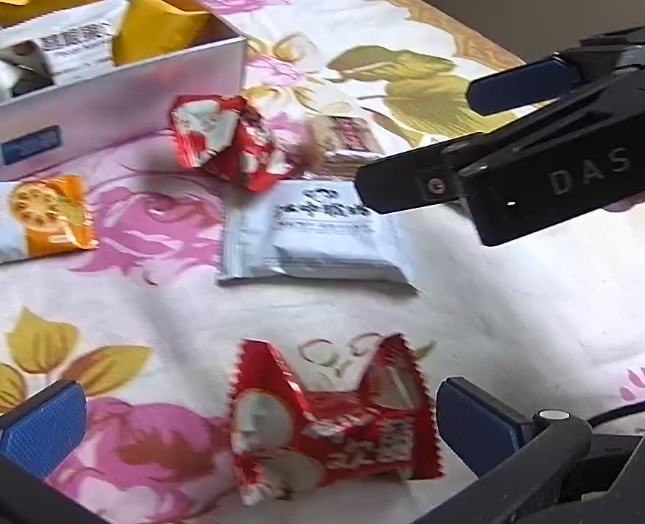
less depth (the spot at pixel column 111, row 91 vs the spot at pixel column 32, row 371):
The spot at pixel column 32, row 371.
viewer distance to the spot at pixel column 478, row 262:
261 mm.
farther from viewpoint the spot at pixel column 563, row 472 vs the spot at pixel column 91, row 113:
The spot at pixel column 91, row 113.
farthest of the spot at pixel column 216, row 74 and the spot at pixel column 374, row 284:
The spot at pixel column 216, row 74.
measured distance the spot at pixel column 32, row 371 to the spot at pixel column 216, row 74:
183 mm.
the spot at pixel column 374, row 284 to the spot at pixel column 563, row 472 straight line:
163 mm.
